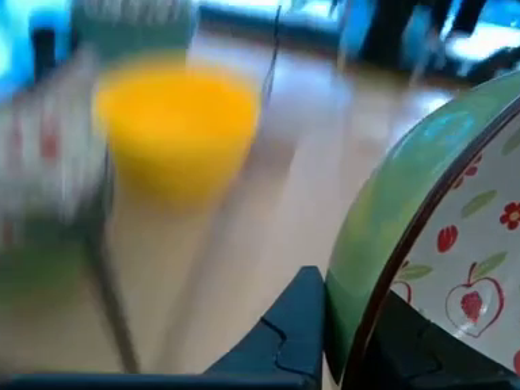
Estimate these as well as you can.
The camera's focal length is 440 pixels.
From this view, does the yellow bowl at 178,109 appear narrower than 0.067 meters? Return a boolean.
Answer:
False
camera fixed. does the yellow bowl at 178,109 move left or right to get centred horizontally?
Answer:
Right
